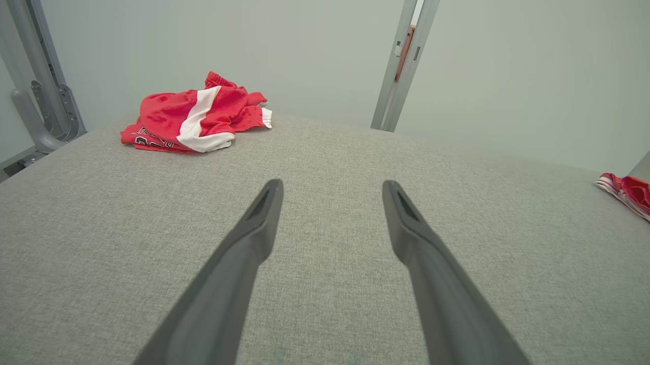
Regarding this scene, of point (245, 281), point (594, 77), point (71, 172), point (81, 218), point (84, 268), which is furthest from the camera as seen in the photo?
point (594, 77)

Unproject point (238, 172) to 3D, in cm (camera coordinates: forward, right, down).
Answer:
(28.7, -9.9, -0.3)

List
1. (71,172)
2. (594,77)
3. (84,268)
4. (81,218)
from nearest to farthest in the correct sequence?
1. (84,268)
2. (81,218)
3. (71,172)
4. (594,77)

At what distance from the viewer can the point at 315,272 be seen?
201mm

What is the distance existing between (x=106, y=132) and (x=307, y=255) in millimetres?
341

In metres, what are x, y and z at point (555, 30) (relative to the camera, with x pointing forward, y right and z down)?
(0.621, 0.613, -0.382)

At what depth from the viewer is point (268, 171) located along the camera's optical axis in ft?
0.971

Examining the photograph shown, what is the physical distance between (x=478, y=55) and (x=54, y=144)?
49.09 inches

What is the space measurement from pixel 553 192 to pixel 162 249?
1.685 ft

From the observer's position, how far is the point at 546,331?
18.9 cm

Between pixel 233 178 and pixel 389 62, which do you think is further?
pixel 389 62

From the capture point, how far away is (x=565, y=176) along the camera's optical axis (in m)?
0.444

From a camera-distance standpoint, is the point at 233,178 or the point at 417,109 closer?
the point at 233,178

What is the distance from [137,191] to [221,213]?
91mm

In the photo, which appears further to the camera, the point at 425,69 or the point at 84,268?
the point at 425,69

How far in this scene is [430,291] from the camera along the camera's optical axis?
0.063 m

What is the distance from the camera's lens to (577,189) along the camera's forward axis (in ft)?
1.300

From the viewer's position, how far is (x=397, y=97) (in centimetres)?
73.9

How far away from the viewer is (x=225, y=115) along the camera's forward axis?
13.89 inches

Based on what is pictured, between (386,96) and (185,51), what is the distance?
0.590 m

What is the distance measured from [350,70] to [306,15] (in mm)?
180

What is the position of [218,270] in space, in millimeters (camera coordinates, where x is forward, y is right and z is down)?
(64, -28, 25)

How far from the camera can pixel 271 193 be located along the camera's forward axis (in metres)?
0.094
